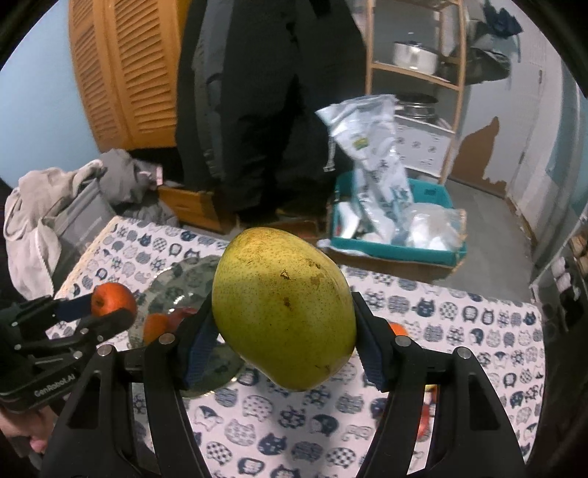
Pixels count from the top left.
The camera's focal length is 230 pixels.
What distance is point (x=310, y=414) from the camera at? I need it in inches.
9.4 in
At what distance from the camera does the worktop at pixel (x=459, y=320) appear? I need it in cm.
30.1 cm
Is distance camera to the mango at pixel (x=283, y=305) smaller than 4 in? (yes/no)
Yes
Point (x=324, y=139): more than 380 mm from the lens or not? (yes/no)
Yes
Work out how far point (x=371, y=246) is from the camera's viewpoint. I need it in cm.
46.8 cm
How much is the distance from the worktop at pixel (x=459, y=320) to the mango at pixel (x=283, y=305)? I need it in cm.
40.8 cm
